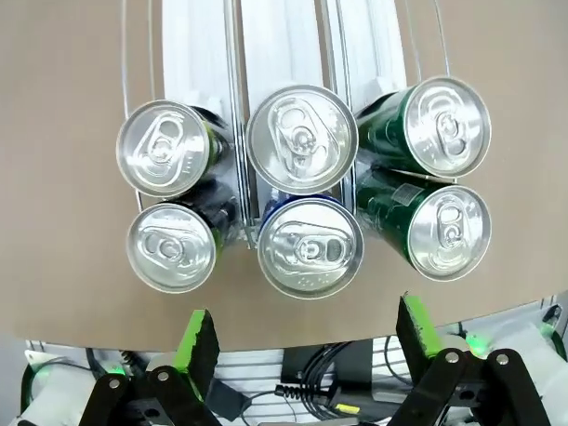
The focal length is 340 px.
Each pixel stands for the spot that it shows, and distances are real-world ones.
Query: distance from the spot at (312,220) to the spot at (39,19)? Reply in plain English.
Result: About 366 millimetres apart.
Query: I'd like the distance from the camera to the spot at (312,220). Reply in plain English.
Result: It's roughly 155 millimetres from the lens.
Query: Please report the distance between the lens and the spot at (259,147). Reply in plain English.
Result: Somewhere near 151 millimetres.
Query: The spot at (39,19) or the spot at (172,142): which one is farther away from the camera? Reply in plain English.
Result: The spot at (39,19) is the farther one.
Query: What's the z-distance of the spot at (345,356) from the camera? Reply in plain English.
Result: Looks like 483 millimetres.
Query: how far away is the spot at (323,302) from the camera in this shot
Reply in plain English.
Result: It's 319 millimetres away.
